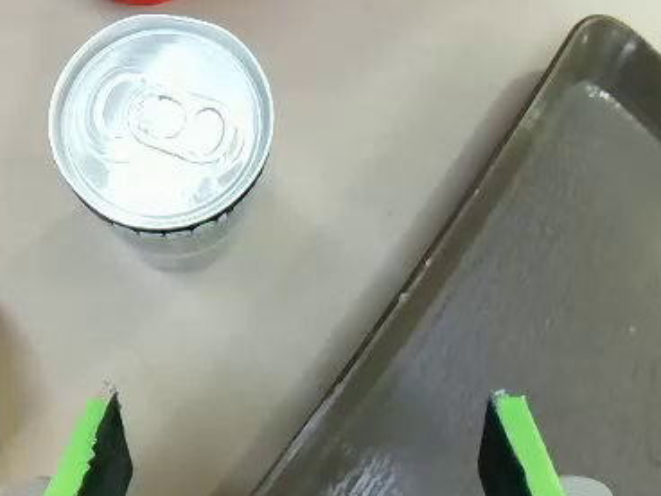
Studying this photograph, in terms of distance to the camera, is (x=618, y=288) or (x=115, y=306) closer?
(x=115, y=306)

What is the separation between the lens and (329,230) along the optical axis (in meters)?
0.26

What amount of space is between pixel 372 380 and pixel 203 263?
7.9 cm

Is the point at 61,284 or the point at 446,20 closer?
the point at 61,284

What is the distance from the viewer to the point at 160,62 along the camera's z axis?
135 mm

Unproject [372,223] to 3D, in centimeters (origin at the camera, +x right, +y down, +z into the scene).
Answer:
(1.7, -1.0, 26.1)

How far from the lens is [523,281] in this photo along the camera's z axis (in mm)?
267

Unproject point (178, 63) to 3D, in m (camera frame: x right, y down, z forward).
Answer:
(-0.033, -0.040, 0.135)

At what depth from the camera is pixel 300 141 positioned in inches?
10.23

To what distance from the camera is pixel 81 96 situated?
132 millimetres

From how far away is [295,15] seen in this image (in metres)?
0.27

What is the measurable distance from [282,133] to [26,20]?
4.83 inches

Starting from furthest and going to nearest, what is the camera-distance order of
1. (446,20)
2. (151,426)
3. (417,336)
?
(446,20), (417,336), (151,426)

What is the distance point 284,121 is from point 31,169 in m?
0.10

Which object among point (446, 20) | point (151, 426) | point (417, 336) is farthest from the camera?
point (446, 20)

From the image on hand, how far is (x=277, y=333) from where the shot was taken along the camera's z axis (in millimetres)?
248

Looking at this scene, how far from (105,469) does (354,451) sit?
0.467 ft

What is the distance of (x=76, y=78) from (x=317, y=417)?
13.8cm

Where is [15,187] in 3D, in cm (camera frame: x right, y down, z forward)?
(-12.5, -2.3, 23.7)

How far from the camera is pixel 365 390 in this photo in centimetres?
24.9

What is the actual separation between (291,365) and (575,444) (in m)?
0.13

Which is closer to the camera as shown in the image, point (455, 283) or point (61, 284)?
point (61, 284)

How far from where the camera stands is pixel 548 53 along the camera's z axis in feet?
0.94
